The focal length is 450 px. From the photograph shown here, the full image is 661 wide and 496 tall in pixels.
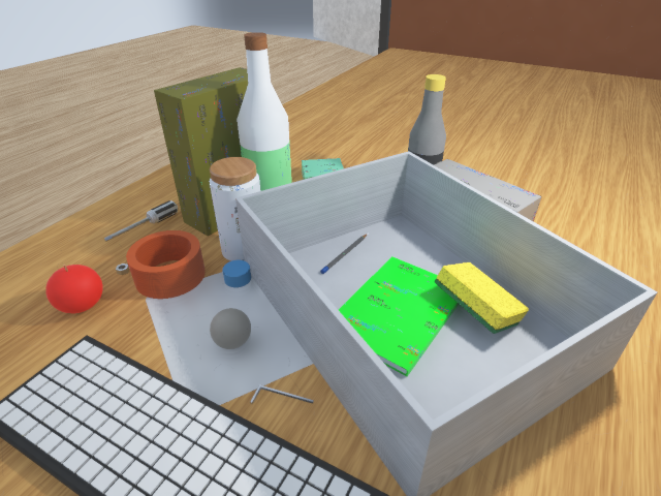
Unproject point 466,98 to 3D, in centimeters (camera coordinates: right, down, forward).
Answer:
(40.2, -44.2, 132.4)

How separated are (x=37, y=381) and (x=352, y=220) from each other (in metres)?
0.475

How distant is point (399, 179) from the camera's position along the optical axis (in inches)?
29.31

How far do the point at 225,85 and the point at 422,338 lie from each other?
0.457 meters

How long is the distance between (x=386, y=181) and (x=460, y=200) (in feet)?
0.430

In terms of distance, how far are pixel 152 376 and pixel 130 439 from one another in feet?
0.248

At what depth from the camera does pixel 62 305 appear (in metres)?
0.566

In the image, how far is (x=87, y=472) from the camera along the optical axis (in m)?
0.409

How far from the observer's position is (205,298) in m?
0.623

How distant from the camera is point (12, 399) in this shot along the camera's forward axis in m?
0.471

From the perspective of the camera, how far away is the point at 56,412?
1.505ft

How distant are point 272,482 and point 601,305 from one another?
15.84 inches

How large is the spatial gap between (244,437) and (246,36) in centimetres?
49.2

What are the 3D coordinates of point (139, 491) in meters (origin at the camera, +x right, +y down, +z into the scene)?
(-0.170, 0.217, 0.399)

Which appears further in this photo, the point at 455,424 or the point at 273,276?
the point at 273,276

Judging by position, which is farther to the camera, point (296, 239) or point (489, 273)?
point (296, 239)

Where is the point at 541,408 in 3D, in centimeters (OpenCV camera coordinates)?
(21.5, 16.3, 45.4)

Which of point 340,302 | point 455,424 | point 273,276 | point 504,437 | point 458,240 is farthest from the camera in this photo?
point 458,240

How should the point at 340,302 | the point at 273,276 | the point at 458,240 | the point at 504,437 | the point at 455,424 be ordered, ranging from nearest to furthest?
the point at 455,424 < the point at 504,437 < the point at 273,276 < the point at 340,302 < the point at 458,240

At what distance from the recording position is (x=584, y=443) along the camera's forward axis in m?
0.451

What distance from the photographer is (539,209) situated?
817mm

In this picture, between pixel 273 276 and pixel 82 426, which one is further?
pixel 273 276

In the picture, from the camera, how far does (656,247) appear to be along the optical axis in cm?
72.2
